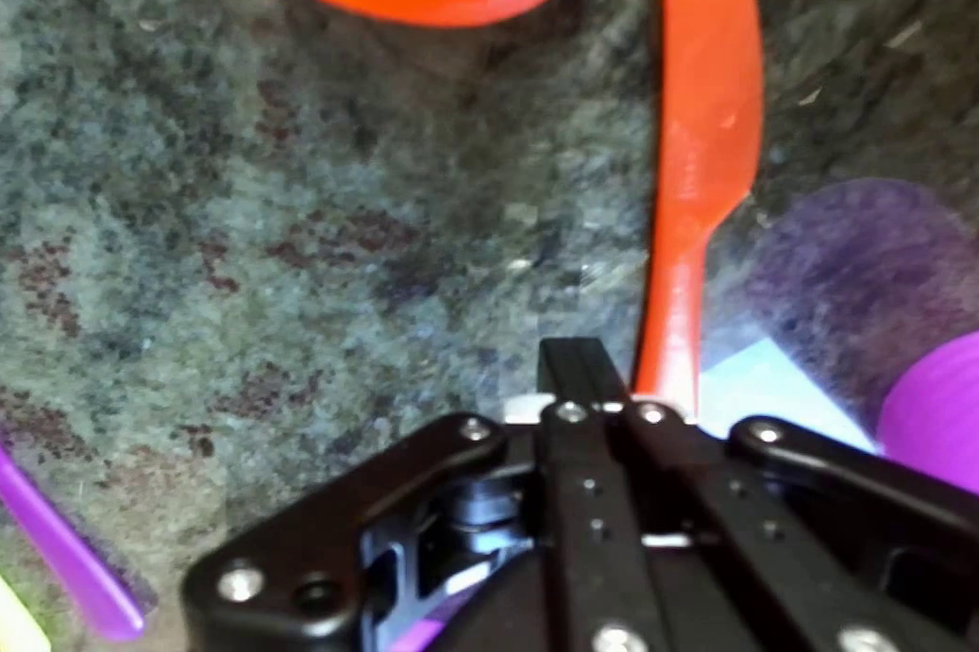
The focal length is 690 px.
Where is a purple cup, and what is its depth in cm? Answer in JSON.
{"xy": [959, 424], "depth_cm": 16.2}
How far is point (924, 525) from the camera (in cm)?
9.7
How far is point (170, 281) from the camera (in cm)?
19.5
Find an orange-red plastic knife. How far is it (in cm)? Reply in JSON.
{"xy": [712, 117], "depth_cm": 16.1}
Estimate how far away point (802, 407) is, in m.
0.20
